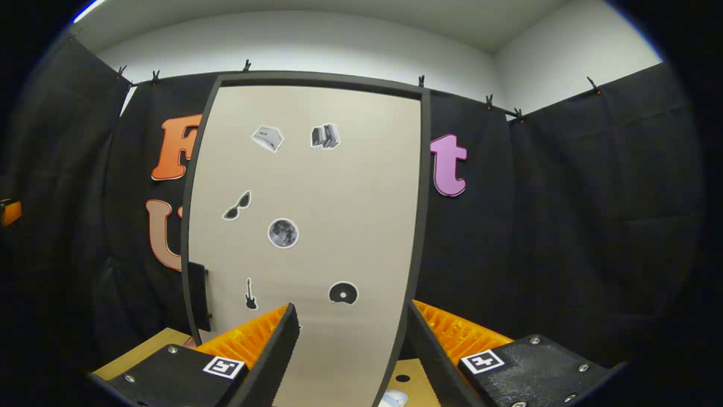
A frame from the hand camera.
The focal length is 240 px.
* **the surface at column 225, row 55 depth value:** 47.7 in
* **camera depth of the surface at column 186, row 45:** 44.0 in
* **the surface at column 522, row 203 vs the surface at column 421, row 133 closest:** The surface at column 421, row 133
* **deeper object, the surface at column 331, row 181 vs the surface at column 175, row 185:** The surface at column 175, row 185
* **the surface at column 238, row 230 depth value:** 14.6 in
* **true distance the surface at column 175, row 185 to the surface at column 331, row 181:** 38.3 in
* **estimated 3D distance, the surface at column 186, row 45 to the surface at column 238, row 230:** 82.8 in
